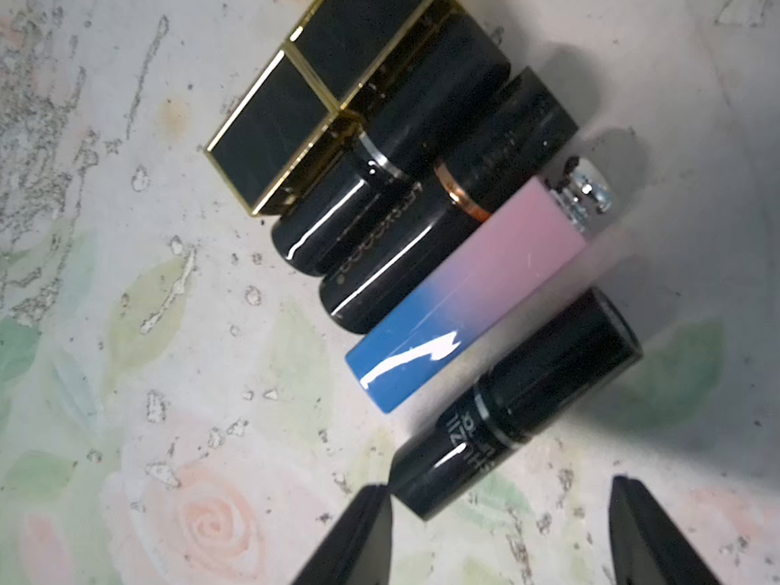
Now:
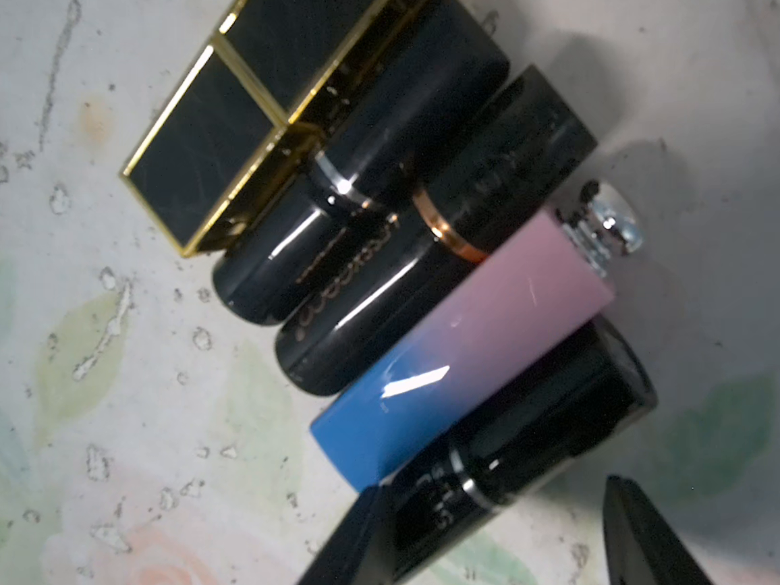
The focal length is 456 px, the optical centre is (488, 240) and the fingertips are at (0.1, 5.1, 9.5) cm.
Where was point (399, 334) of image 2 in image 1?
[422, 276]
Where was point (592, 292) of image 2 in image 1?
[573, 243]
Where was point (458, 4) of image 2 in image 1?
[472, 21]
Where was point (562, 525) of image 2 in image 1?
[551, 452]
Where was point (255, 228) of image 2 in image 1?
[305, 197]
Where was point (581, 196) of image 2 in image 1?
[565, 168]
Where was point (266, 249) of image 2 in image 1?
[315, 213]
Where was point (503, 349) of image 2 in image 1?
[502, 288]
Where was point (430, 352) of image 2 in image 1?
[445, 292]
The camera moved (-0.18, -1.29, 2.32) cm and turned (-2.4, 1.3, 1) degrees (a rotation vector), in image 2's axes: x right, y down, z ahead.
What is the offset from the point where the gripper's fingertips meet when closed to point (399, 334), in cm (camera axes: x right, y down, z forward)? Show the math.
Match in image 1: (422, 276)
Lens distortion: small
With the camera's turn undone = (422, 276) rotated by (2.4, -1.3, -1) degrees = (412, 258)
Shift in y = 258 - 334 = -76 px
Pixels from centre = 258 - 240 = 18 px
Depth = (focal length * move down - pixels from centre * move ahead) / shift = (456 * (-1.29) - 18 * 2.32) / (-76) = (-588.24 - 41.76) / (-76) = -630 / (-76) = 8.3 cm
Right of the camera = (x - centre x) * depth / focal length = (399 - 488) * 8.3 / 456 = -1.6 cm
Down from the camera = (y - centre y) * depth / focal length = (334 - 240) * 8.3 / 456 = 1.7 cm
From the fingertips = (right, down, depth) - fingertips = (-1.6, 1.7, 8.3) - (0.1, 5.1, 9.5) = (-1.7, -3.4, -1.2) cm
Between the fingers? no
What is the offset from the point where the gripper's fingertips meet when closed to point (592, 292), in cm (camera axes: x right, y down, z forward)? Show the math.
Match in image 1: (573, 243)
Lens distortion: small
With the camera's turn undone = (573, 243) rotated by (2.4, -1.3, -1) degrees = (562, 223)
Shift in y = 223 - 292 = -69 px
Pixels from centre = 223 - 240 = -17 px
Depth = (focal length * move down - pixels from centre * move ahead) / shift = (456 * (-1.29) - (-17) * 2.32) / (-69) = (-588.24 - (-39.44)) / (-69) = -548.8 / (-69) = 8.0 cm
Right of the camera = (x - centre x) * depth / focal length = (592 - 488) * 8.0 / 456 = 1.8 cm
Down from the camera = (y - centre y) * depth / focal length = (292 - 240) * 8.0 / 456 = 0.9 cm
From the fingertips = (right, down, depth) - fingertips = (1.8, 0.9, 8.0) - (0.1, 5.1, 9.5) = (1.7, -4.2, -1.5) cm
Between the fingers? no
